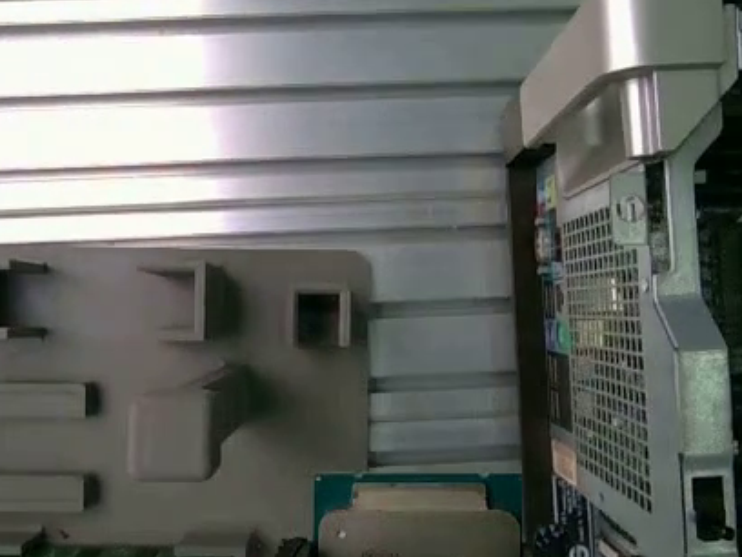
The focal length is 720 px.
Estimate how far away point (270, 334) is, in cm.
38.2
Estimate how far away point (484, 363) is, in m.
0.39
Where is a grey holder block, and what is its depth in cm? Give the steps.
Location: (180, 426)
Edge pixels: (187, 384), (187, 481)
Span in the image = 481 − 384 = 97 px
Physical span ≈ 3.2 cm
Depth = focal length × physical span / span in the image = 720 × 3.2 / 97 = 23.8 cm
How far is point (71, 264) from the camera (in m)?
0.38
